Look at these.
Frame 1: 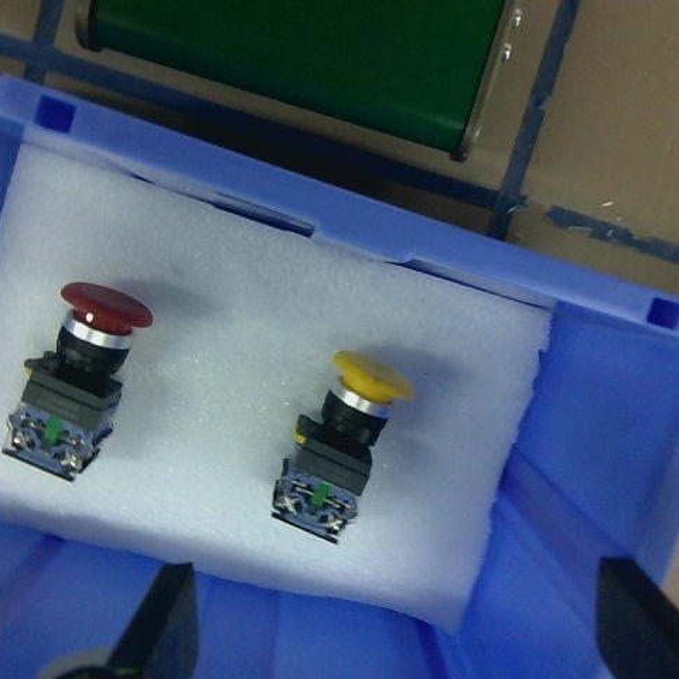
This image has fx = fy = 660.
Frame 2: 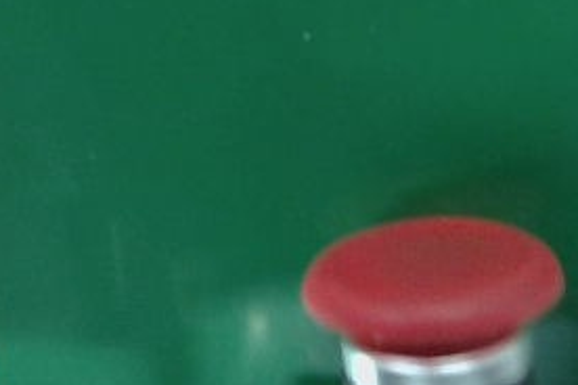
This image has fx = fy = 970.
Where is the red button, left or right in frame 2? right
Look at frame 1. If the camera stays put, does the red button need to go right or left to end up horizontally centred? right
